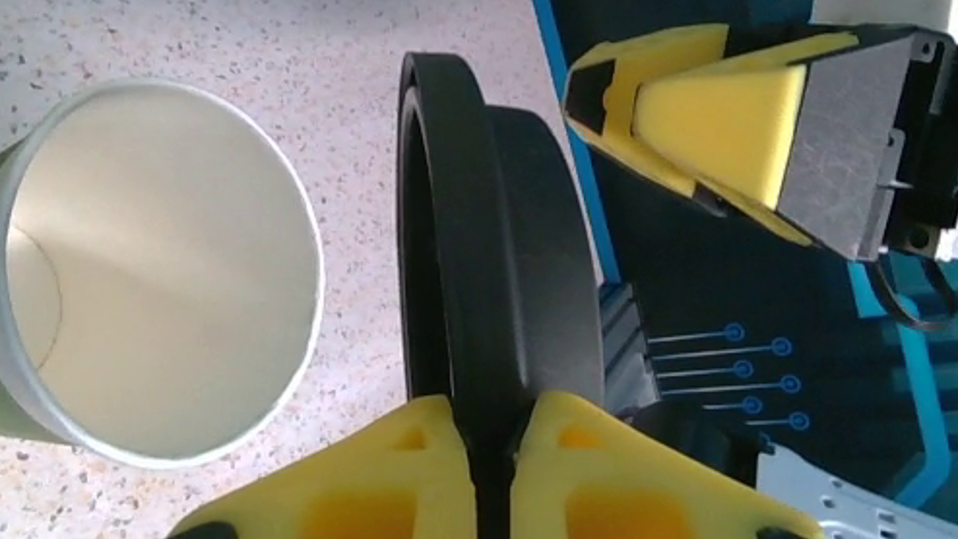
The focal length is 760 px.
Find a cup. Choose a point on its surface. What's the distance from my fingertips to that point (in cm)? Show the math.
Where the fingertips would meet: pixel (493, 442), depth ≈ 9.3 cm
Cup: pixel (109, 291), depth ≈ 24.4 cm
Forward = object depth - fingertip depth = 24.4 - 9.3 = 15.1 cm
Right of the fingertips ≈ -12.2 cm
Down from the fingertips ≈ 0.7 cm
Total distance = sqrt(forward^2 + right^2 + down^2) = sqrt(15.1^2 + (-12.2)^2 + 0.7^2) = 19.4 cm
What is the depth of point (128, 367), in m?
0.223
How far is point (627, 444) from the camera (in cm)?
7.6
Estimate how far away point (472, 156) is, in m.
0.094
